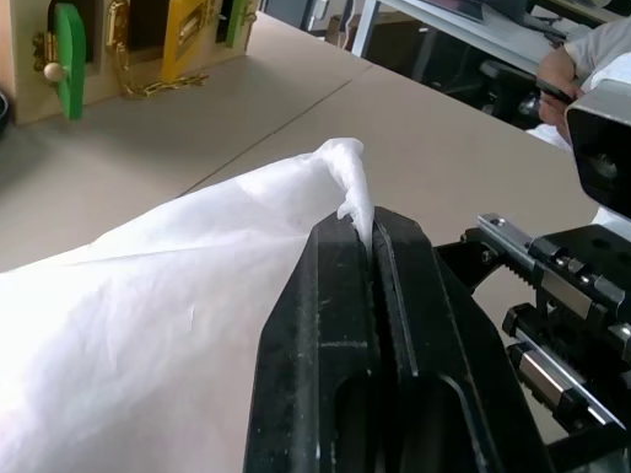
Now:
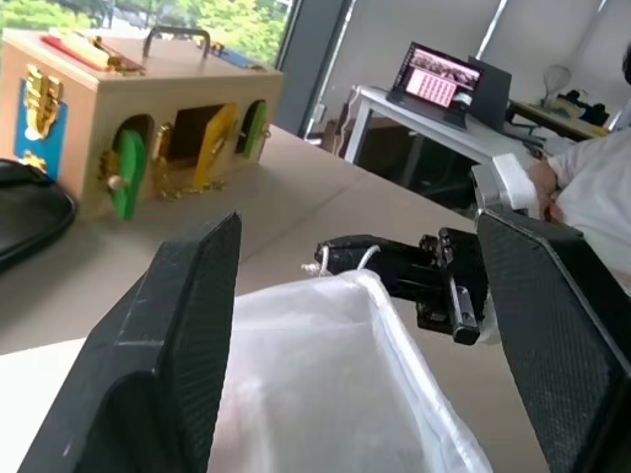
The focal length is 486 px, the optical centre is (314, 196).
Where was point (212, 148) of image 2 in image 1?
[181, 30]
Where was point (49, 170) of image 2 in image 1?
out of view
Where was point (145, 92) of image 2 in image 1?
out of view
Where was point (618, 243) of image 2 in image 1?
out of view
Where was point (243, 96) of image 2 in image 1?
out of view
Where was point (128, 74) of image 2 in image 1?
out of view
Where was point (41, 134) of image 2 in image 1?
out of view
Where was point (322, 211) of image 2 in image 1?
[321, 108]
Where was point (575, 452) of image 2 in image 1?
on the gripper
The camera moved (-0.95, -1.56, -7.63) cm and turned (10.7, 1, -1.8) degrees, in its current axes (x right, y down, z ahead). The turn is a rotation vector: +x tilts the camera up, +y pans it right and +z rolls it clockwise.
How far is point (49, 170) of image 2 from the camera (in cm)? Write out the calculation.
Match in image 1: out of view, so can't triangulate
Estimated depth ≈ 41.8 cm
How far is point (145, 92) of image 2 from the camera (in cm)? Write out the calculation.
Match in image 1: out of view, so can't triangulate
Estimated depth ≈ 40.6 cm
